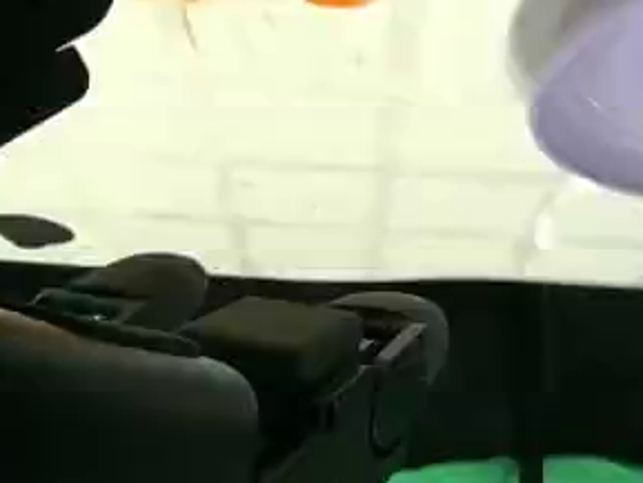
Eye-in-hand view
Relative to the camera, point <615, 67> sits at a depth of 0.318 m.
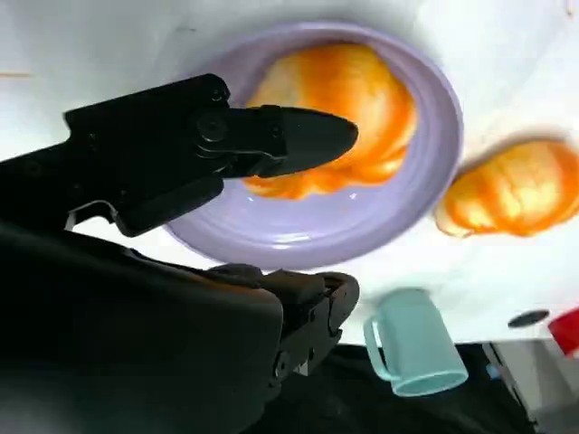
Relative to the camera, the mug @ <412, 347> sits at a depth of 0.359 m.
